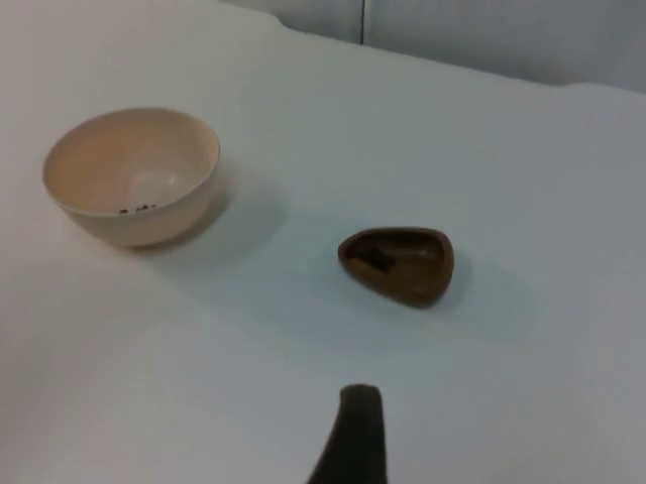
the cup at (396, 264) camera range (metres) ... 0.510
closest between pixel (501, 25) and the bowl at (132, 174) ... bowl at (132, 174)
pixel (522, 246) depth (from camera) (metres) ... 0.539
pixel (292, 102) distance to camera (metres) ... 0.696
